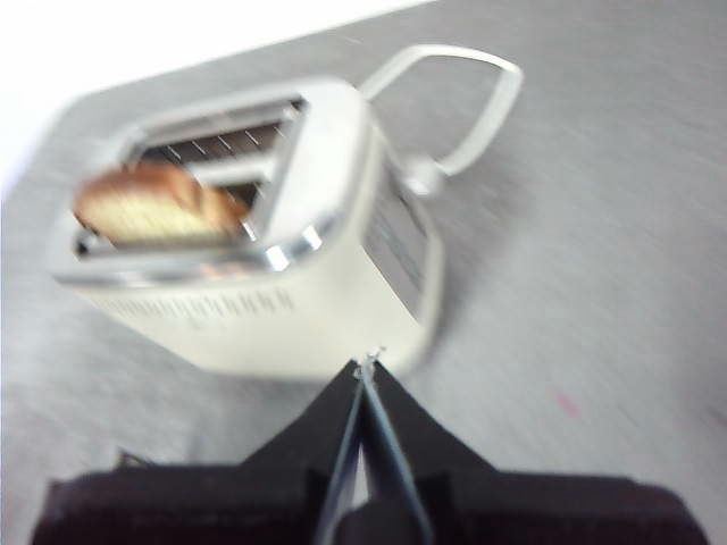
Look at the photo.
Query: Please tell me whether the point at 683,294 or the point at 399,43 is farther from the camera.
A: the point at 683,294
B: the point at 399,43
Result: B: the point at 399,43
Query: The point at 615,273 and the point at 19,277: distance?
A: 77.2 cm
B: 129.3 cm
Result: A: 77.2 cm
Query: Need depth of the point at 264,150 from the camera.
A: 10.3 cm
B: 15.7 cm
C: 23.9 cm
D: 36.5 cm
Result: D: 36.5 cm
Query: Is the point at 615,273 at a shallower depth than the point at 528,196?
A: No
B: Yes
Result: B: Yes
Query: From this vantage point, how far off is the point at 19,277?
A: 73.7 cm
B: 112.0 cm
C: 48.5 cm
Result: A: 73.7 cm
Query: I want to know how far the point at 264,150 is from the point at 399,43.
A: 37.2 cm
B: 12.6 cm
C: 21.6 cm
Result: A: 37.2 cm
